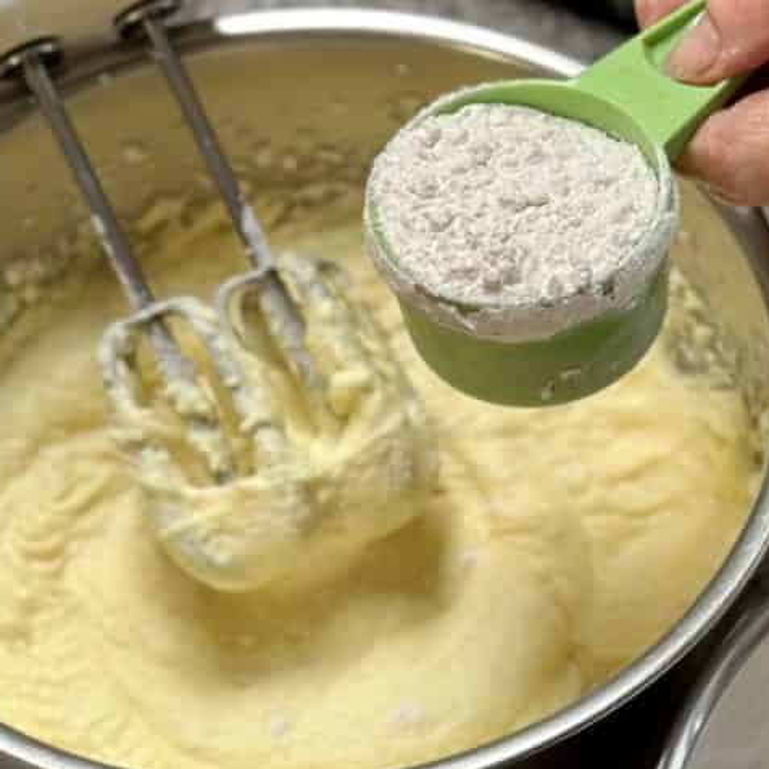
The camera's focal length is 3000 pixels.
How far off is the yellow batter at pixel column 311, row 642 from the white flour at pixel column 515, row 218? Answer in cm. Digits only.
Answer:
15.0
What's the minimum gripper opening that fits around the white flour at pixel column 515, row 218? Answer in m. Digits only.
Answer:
0.068
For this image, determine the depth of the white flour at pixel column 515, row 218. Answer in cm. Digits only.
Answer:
68.2
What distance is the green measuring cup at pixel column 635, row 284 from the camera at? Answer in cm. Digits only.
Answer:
67.8
